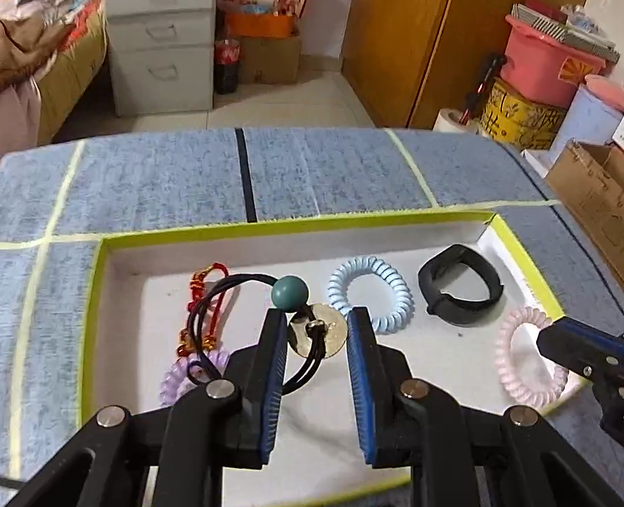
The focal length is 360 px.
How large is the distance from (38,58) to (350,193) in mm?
918

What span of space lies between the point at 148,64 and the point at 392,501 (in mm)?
1322

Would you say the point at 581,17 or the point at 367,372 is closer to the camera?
the point at 367,372

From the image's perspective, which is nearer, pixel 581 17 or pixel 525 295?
pixel 525 295

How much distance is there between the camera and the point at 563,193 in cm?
61.7

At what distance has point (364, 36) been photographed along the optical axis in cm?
128.9

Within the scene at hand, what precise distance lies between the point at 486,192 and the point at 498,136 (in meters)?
0.806

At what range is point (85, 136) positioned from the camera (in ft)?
3.535

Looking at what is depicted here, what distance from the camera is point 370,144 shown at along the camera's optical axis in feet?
1.096

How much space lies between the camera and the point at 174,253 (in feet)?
0.674

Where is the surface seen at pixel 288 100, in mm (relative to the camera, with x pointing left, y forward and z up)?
(100, 1400, 630)

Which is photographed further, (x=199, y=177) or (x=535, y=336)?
(x=199, y=177)

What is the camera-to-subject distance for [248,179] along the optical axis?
28.0cm

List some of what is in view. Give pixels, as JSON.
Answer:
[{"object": "black cord necklace", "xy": [290, 294]}]

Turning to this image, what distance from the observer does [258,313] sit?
207 millimetres

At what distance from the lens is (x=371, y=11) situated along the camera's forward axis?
1.178 m

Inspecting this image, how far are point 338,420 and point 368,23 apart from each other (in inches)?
57.59

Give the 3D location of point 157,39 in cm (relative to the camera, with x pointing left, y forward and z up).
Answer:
(51.9, 97.4, 70.1)
